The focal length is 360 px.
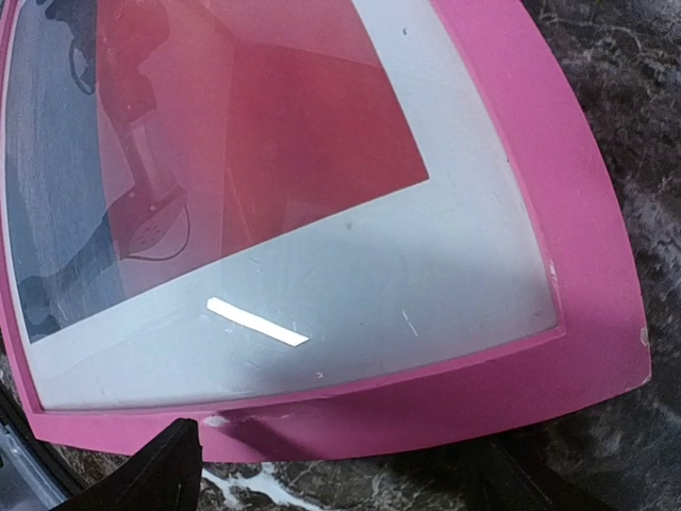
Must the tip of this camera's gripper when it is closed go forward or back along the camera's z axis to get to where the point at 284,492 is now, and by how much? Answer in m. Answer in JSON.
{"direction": "forward", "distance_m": 0.027}

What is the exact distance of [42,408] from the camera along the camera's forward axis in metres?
0.203

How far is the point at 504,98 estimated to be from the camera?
85 millimetres

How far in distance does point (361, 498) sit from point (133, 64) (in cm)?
21.3

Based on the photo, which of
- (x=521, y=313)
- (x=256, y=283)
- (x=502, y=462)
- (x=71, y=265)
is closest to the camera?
(x=502, y=462)

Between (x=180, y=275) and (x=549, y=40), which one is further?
(x=180, y=275)

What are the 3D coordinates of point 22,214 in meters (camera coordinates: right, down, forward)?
(-0.227, -0.031, 0.201)

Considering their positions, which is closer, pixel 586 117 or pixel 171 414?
pixel 586 117

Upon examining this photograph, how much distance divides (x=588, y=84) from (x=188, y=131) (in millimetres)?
139

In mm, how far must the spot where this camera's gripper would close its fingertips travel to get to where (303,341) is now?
34

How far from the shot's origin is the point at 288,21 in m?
0.111

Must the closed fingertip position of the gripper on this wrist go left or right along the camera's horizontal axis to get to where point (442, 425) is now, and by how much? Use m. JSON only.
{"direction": "right", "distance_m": 0.032}

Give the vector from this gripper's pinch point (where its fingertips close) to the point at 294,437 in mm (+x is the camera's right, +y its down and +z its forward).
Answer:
(-13, 8, 17)

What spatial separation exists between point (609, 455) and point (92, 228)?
0.776ft

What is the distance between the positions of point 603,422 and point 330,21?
15.4cm

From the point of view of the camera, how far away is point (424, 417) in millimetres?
96

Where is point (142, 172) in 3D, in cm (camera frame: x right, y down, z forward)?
(-8.3, -3.6, 14.2)

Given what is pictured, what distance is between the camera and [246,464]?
0.414 ft

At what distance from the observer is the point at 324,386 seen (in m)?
0.113

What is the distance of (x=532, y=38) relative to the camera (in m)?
0.078

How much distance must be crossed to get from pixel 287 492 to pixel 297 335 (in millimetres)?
65

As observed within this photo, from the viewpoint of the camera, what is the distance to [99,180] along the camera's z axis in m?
0.156

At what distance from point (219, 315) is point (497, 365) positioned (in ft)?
0.310

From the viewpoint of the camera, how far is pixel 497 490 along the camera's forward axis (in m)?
0.074

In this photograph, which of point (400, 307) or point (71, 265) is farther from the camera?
point (71, 265)

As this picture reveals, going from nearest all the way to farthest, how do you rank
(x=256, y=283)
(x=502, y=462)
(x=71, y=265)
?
(x=502, y=462)
(x=256, y=283)
(x=71, y=265)

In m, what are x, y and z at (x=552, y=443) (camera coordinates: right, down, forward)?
(0.066, 0.056, 0.085)
